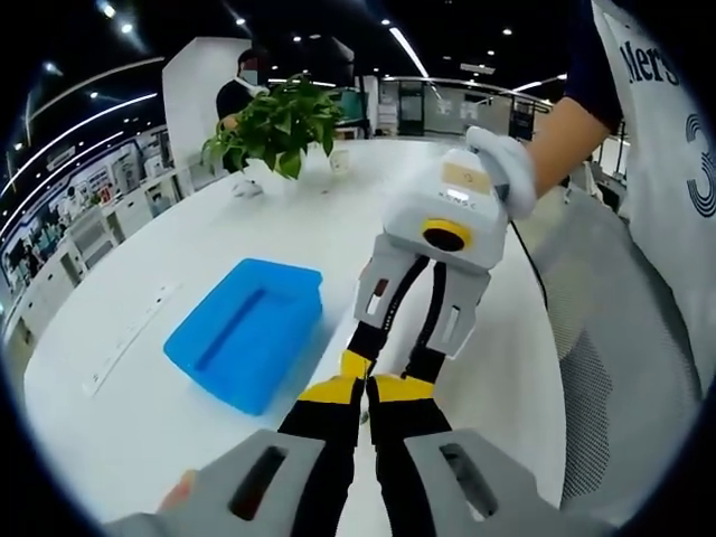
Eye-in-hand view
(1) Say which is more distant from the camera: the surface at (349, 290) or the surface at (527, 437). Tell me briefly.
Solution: That would be the surface at (349, 290).
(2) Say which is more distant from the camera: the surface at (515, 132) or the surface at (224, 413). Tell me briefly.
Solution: That would be the surface at (515, 132).
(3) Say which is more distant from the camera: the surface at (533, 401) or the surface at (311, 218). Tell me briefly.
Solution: That would be the surface at (311, 218).
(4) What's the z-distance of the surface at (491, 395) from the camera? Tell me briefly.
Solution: Close to 7.0 inches.
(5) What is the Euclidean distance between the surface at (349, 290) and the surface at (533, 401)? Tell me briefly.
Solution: Approximately 10.3 inches.
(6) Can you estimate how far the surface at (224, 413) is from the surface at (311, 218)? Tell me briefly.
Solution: The distance is about 16.0 inches.
